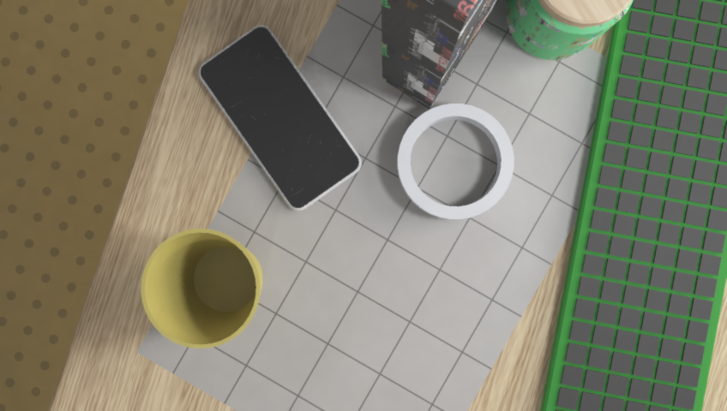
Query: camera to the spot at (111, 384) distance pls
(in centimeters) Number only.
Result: 68.8
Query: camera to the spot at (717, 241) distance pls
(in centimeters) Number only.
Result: 66.0
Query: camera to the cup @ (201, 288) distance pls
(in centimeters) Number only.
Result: 68.4
